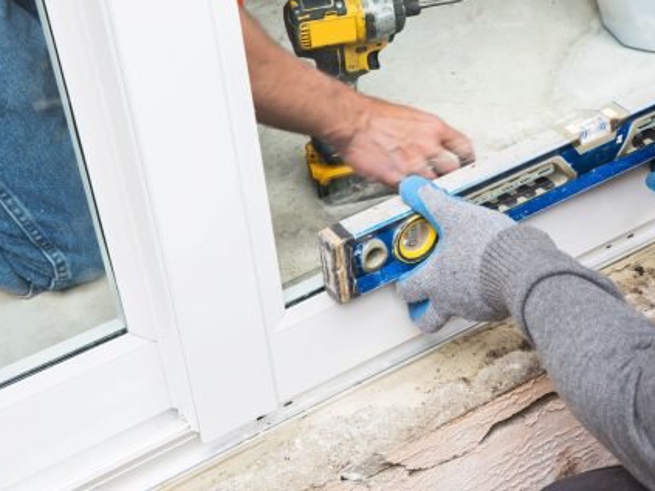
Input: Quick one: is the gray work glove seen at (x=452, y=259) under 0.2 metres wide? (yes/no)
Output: yes
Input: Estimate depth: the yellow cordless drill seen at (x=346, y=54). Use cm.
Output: around 175.7 centimetres
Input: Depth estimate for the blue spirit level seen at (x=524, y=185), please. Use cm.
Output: around 163.9 centimetres
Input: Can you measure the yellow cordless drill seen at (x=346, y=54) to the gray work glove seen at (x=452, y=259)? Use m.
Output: around 0.327 metres
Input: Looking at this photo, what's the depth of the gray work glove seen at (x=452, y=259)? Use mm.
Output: around 1524 millimetres
